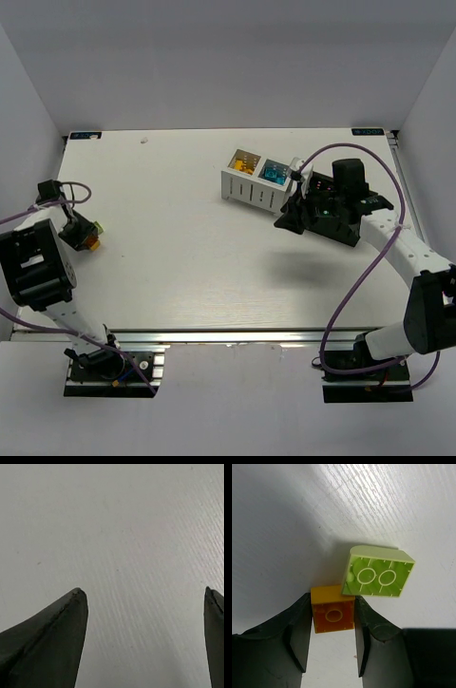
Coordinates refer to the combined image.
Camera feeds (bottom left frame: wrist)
The surface at column 118, row 464: less than 10 in from camera? Return JSON.
=> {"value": false}
Can you tell how far the surface at column 186, row 492 is from the camera (inches)? Return JSON.
=> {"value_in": 12.4}
Is the surface at column 37, row 670 in front of the surface at column 15, row 505, as seen from the camera? Return JSON.
=> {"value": true}
When you look at this picture and think about how far things are from the camera, which would you say is nearer, the surface at column 207, row 522 or the surface at column 47, row 615? Return JSON.
=> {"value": "surface at column 47, row 615"}
Compute the depth of the surface at column 102, row 650 in camera coordinates. Give it in inches. Return JSON.
=> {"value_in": 12.3}
